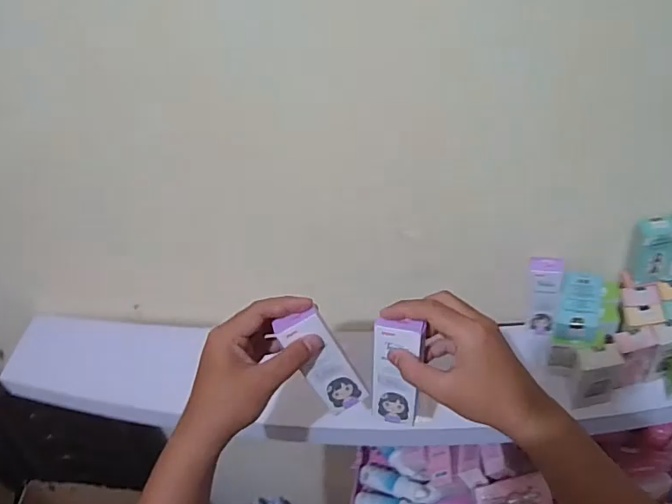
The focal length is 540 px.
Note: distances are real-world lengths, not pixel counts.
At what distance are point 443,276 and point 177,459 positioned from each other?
0.40 meters

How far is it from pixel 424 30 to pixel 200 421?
429mm

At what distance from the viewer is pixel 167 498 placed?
1.256 feet

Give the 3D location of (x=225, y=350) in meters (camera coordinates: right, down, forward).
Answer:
(-0.092, 0.083, 0.434)

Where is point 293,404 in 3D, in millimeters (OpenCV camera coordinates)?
(-59, 208, 702)

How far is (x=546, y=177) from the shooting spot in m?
0.59

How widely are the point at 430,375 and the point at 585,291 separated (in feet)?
0.87

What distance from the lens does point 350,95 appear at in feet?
1.88

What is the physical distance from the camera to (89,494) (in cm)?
101.6

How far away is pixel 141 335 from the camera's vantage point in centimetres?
79.3

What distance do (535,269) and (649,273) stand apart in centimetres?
14.3

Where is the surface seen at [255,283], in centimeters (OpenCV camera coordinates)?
(-10.6, 4.3, 70.8)

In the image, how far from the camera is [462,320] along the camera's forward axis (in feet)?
1.36

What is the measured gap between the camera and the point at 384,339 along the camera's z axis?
459mm

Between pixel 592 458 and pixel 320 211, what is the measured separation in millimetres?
417

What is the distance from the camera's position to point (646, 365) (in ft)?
1.77

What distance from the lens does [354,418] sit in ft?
2.02
